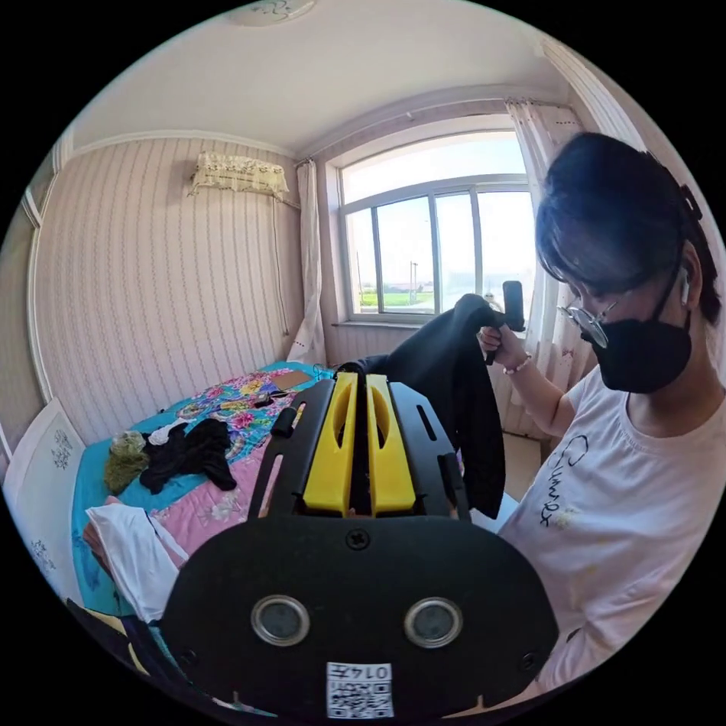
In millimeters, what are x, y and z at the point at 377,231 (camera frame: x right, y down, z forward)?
(144, -1410, 2054)

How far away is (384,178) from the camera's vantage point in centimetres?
177.9

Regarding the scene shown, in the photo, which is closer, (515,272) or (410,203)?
(515,272)

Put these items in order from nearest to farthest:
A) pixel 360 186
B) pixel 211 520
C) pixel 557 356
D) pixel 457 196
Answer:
1. pixel 211 520
2. pixel 557 356
3. pixel 457 196
4. pixel 360 186

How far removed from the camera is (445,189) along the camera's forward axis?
1.473 meters

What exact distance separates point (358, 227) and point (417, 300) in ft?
3.606

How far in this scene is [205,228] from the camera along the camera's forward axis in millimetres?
1455

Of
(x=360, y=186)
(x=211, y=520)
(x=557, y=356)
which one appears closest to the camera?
(x=211, y=520)

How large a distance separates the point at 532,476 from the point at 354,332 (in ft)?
7.418

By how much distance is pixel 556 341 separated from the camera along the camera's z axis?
117.8cm

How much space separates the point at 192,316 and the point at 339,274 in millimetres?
1615

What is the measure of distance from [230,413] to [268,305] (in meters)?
1.286

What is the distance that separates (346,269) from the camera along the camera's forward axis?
2382 millimetres

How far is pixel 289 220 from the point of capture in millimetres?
2152

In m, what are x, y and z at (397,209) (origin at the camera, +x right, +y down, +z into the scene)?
(0.336, -1.568, 1.849)

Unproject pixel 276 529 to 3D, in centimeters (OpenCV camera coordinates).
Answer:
(-2.4, 4.5, 4.5)

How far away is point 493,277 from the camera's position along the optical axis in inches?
60.82

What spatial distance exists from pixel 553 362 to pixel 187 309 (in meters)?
3.032

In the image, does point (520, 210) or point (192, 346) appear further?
point (192, 346)

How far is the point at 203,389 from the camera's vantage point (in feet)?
5.735

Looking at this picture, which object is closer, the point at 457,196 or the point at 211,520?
the point at 211,520

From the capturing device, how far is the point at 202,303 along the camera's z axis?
1.619 m

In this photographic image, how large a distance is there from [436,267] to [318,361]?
1.700 meters
